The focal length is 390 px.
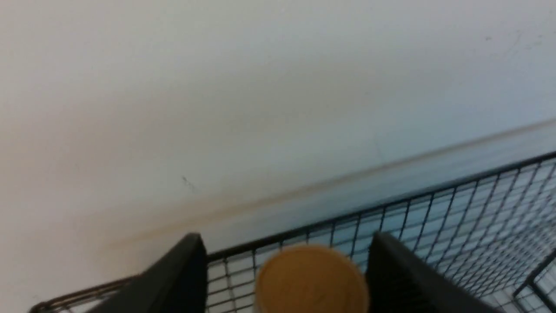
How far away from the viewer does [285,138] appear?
0.683 ft

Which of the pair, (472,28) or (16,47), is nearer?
(16,47)

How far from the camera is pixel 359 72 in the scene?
0.635 ft

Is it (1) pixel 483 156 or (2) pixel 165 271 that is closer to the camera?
(2) pixel 165 271

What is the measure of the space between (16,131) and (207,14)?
87 mm

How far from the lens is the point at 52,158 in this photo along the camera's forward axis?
168 millimetres

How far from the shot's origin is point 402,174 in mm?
271

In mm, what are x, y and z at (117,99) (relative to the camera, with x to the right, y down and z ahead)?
(-66, -25, 159)

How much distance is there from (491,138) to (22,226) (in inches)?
11.44

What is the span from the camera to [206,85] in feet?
0.554

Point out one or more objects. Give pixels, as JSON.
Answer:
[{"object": "gold cap", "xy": [310, 280]}]

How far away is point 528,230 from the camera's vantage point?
342mm

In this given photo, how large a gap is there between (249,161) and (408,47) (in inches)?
3.90

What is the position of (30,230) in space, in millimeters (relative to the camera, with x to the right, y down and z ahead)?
(-122, 34, 193)

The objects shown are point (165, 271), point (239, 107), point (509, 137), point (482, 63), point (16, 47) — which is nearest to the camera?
point (165, 271)

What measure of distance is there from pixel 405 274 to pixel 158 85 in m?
0.120

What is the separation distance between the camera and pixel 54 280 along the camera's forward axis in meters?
0.226

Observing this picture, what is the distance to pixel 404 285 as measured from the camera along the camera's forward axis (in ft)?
0.293
